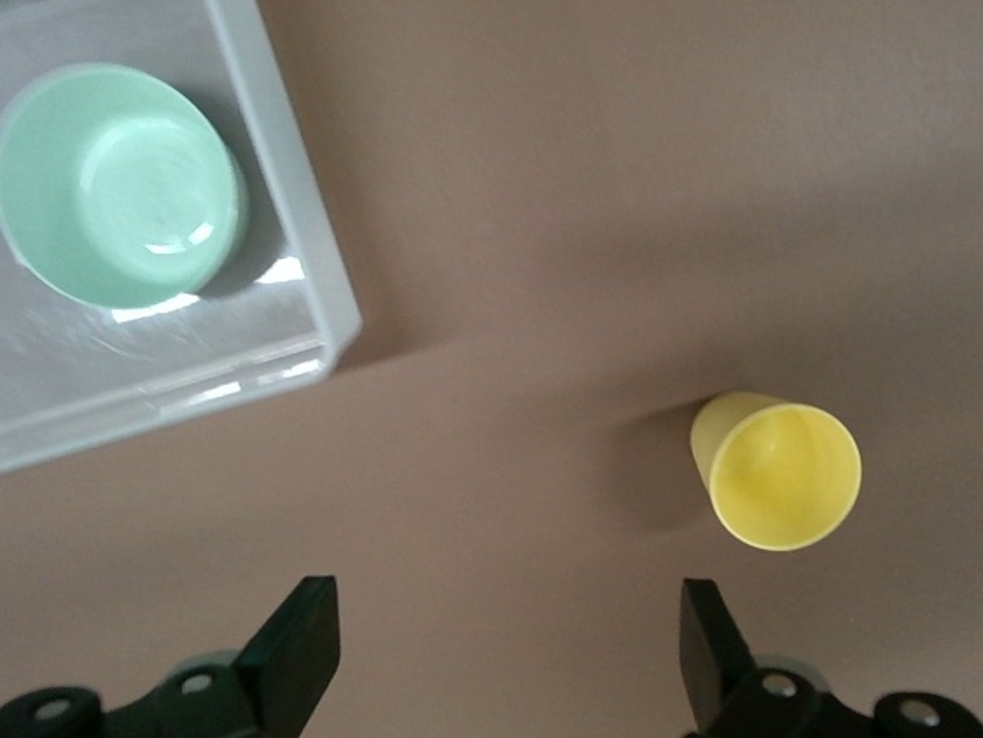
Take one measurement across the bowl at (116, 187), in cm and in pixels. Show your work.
True span ~ 12.0 cm
Opposite edges: (31, 270), (194, 107)
Span in the image = sqrt((194 - 31)**2 + (270 - 107)**2) = 231 px
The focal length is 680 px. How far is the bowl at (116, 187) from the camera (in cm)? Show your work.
Depth = focal length * true span / span in the image = 680 * 12.0 / 231 = 35.3 cm
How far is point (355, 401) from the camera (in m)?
0.407
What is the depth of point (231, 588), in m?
0.425
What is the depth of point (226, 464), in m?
0.411
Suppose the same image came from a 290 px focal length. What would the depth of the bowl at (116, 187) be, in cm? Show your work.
Depth = focal length * true span / span in the image = 290 * 12.0 / 231 = 15.1 cm
